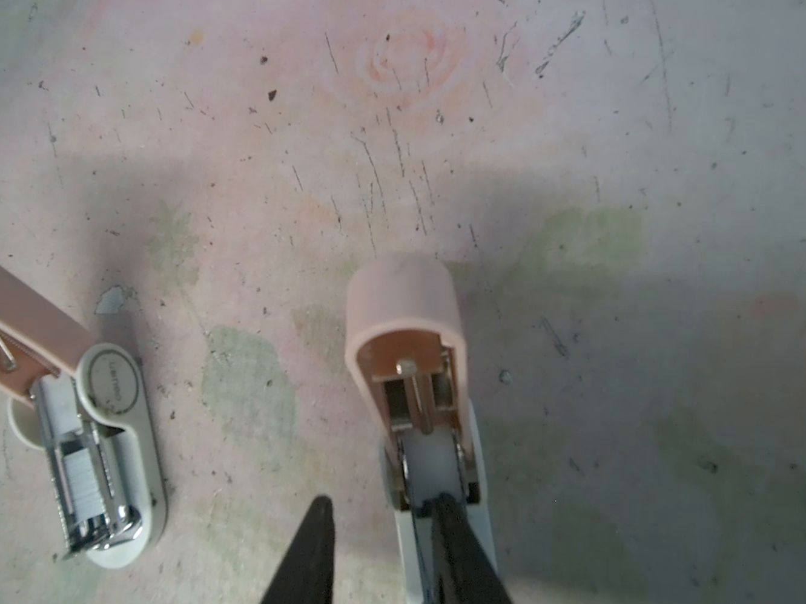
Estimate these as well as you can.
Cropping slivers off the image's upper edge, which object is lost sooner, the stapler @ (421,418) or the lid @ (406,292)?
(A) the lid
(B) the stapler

A

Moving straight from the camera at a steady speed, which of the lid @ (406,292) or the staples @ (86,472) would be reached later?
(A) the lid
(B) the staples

B

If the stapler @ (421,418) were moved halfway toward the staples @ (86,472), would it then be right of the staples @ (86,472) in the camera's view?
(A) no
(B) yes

B

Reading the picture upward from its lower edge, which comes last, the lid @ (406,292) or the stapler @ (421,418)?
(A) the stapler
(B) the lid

B

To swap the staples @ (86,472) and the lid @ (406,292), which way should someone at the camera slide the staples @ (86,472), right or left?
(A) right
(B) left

A

